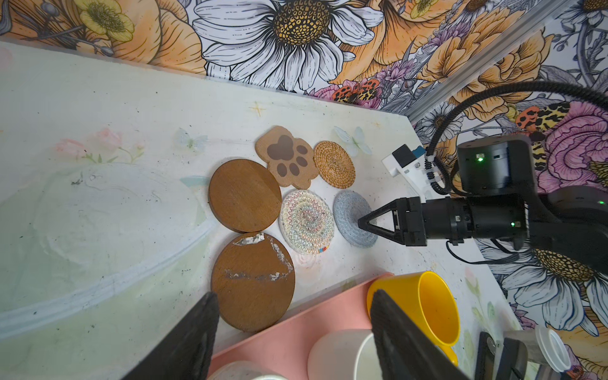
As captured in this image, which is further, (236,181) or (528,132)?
(528,132)

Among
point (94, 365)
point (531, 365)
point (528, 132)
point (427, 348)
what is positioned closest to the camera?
point (427, 348)

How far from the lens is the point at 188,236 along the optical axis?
0.863ft

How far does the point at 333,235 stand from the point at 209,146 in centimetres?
24.5

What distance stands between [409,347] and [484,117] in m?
0.805

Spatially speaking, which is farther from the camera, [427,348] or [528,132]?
[528,132]

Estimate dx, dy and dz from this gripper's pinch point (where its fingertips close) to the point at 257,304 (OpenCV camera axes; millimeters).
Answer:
(-46, 88, 167)

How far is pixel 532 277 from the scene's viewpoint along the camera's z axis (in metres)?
0.573

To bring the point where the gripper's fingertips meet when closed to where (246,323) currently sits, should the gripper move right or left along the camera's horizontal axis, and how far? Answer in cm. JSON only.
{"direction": "left", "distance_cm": 5.7}

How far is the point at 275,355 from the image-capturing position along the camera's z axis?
0.255 m

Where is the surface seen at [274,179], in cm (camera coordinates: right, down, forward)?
(-3.6, -0.6, 35.2)

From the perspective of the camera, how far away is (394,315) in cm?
7.6

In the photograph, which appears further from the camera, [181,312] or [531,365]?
[531,365]

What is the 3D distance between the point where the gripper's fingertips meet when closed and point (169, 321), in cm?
20.2

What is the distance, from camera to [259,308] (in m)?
0.260

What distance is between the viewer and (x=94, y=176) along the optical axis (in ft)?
0.793

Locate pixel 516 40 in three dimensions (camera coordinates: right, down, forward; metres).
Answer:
(0.579, -0.350, 0.561)

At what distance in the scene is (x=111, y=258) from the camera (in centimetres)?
21.9

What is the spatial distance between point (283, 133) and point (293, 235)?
0.611 ft

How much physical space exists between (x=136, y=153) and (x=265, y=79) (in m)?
0.292

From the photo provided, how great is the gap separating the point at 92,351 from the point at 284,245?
0.217 meters

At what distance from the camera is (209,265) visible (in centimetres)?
26.2

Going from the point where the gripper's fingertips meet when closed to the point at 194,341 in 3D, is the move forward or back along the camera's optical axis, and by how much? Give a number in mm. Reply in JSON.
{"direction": "back", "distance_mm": 20}

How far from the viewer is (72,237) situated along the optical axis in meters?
0.211

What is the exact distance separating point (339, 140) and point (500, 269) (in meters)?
0.612

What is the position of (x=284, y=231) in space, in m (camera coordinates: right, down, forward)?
(-0.019, 0.068, 0.325)

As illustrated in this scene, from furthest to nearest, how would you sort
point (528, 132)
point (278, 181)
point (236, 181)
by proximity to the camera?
point (528, 132), point (278, 181), point (236, 181)
